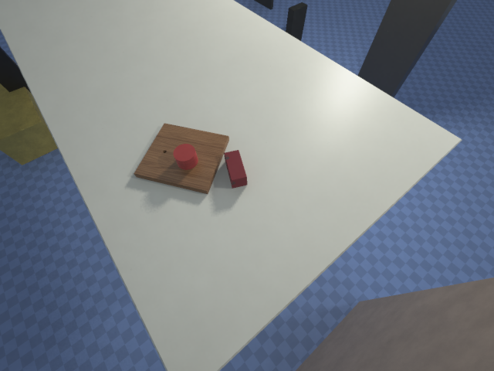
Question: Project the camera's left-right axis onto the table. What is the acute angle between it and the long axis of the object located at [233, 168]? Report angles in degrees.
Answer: 76°

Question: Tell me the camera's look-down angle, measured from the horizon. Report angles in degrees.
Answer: 60°

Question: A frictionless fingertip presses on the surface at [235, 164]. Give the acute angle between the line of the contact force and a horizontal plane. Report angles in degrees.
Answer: 90°

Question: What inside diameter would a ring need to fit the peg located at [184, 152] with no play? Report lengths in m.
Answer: 0.03 meters

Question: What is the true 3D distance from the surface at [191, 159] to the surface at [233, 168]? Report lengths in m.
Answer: 0.06 meters

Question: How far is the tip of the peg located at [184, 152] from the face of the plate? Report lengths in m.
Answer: 0.02 meters

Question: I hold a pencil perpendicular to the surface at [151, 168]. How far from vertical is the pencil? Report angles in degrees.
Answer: 0°

